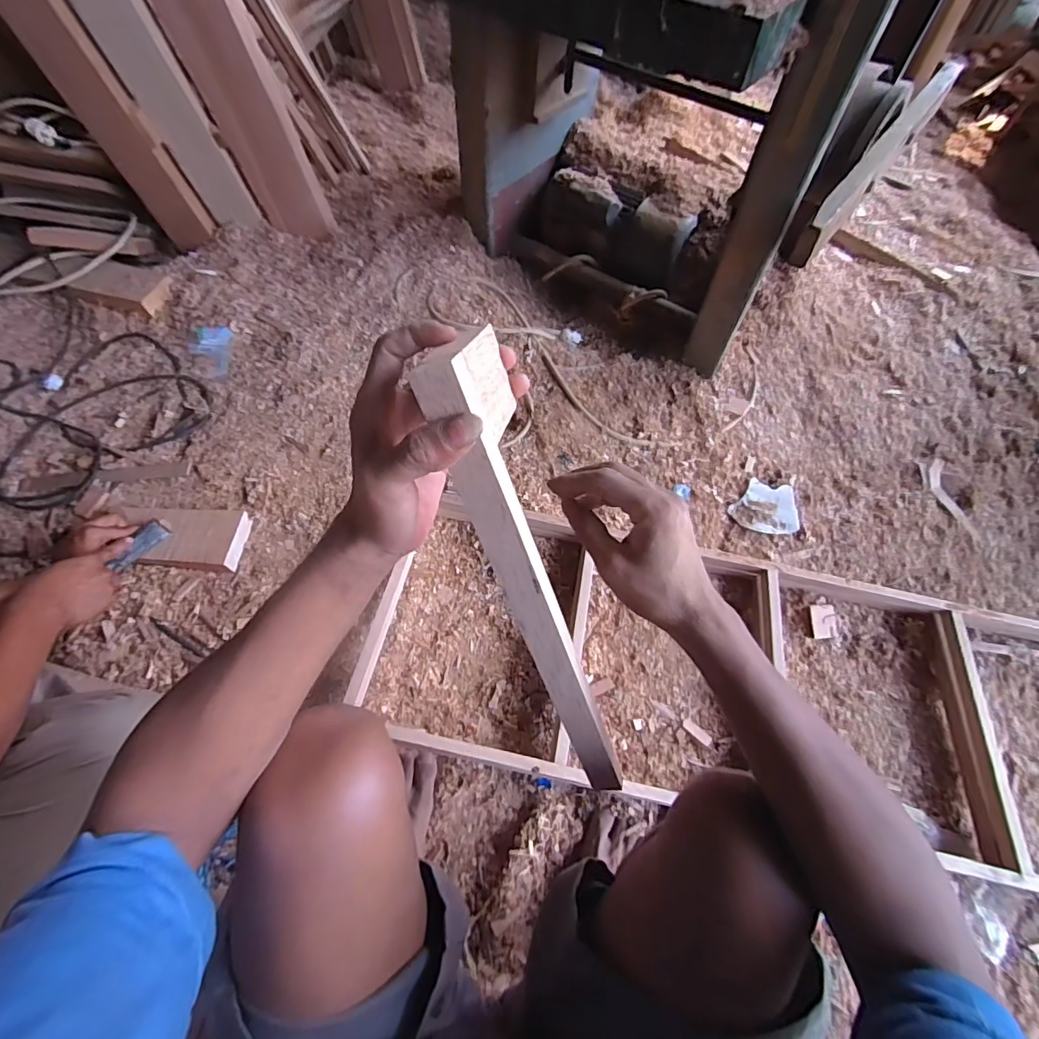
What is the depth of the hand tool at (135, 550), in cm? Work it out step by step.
Edges: (109, 567), (163, 524)
Actual size across the line of sight: about 10.9 cm
Size in the image = sqrt((163 - 109)^2 + (567 - 524)^2) = 69 px
Focal length: about 490 px
Depth = focal length * actual size / size in the image = 490 * 10.9 / 69 = 77.4 cm
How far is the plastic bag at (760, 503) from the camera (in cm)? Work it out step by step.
Edges: (727, 510), (798, 510)
Actual size across the line of sight: about 13.1 cm
Size in the image = 798 - 727 = 71 px
Depth = focal length * actual size / size in the image = 490 * 13.1 / 71 = 90.4 cm
